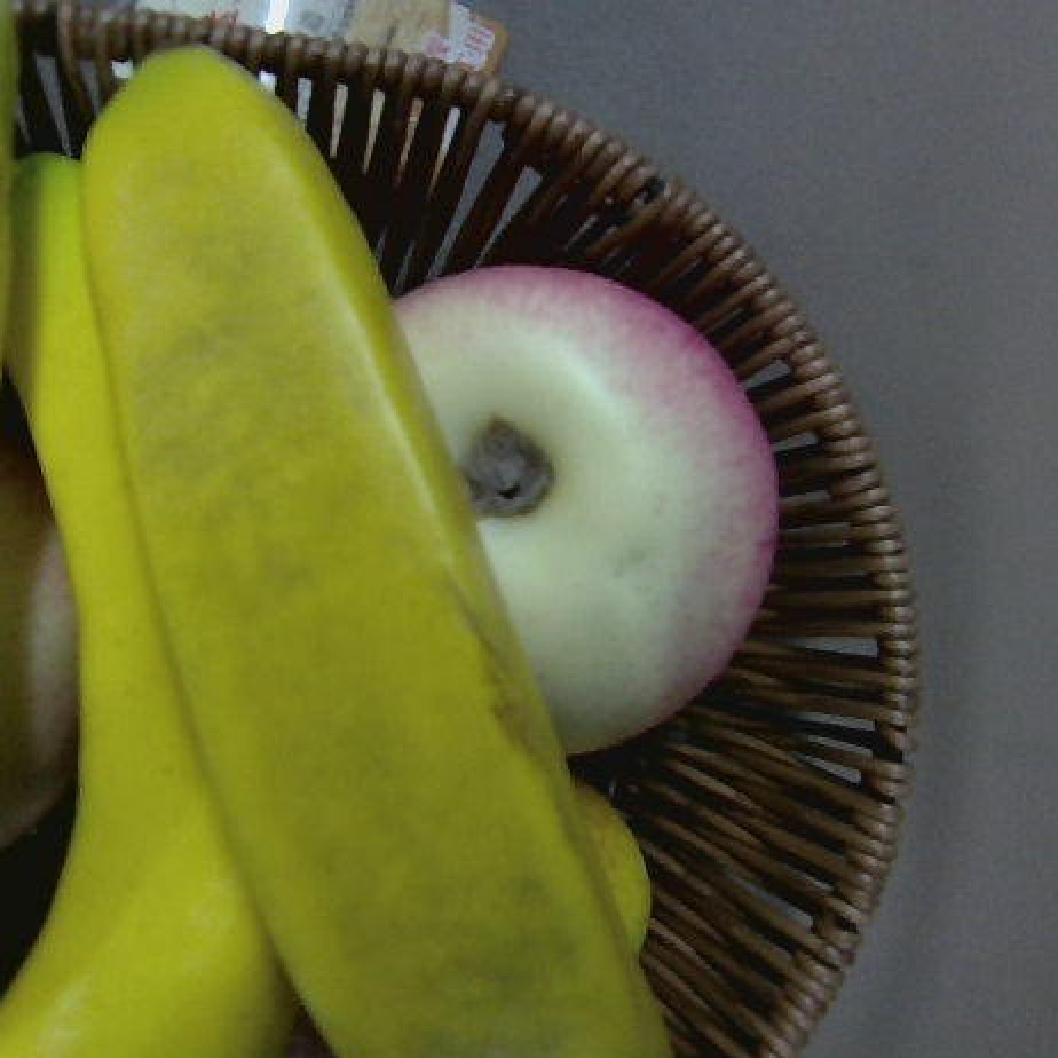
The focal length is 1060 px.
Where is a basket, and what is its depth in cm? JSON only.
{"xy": [763, 800], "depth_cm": 20.8}
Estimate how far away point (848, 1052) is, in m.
0.24
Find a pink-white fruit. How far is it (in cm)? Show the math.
Location: (605, 436)
Endpoints: (542, 268), (698, 691)
Size in pixels = √((698 − 542)² + (691 − 268)²) = 451 px
Physical size ≈ 6.7 cm
Depth = focal length × physical size / size in pixels = 1060 × 6.7 / 451 = 15.7 cm
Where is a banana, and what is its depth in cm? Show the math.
Location: (376, 738)
Endpoints: (174, 665), (481, 550)
Size in pixels = √((481 − 174)² + (665 − 550)²) = 328 px
Physical size ≈ 3.7 cm
Depth = focal length × physical size / size in pixels = 1060 × 3.7 / 328 = 12.0 cm
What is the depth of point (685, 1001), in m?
0.21
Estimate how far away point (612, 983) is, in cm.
11.4
